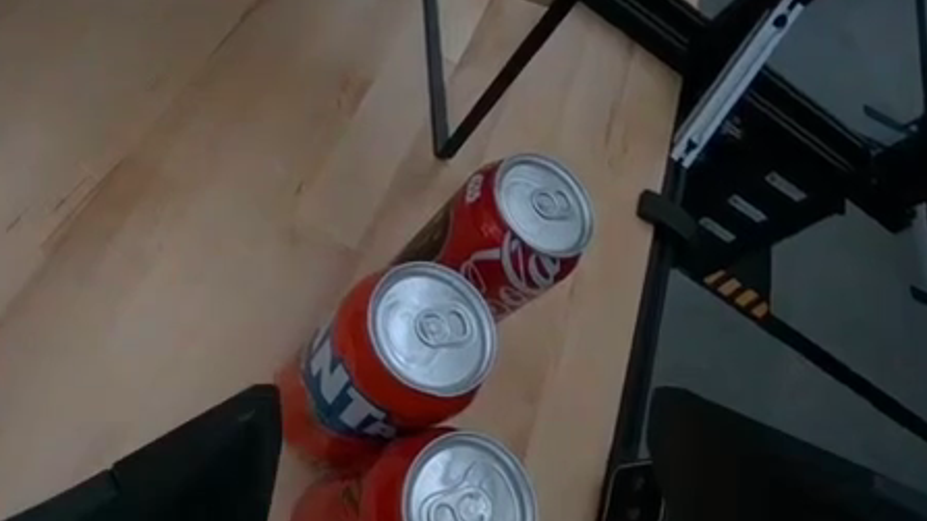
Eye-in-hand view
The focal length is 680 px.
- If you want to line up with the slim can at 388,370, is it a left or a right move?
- Left, I think.
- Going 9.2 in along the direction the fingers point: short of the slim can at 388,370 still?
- no
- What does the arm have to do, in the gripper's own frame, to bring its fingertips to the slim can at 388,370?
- It's 0.7 in left, 1.9 in down and 4.8 in forward.
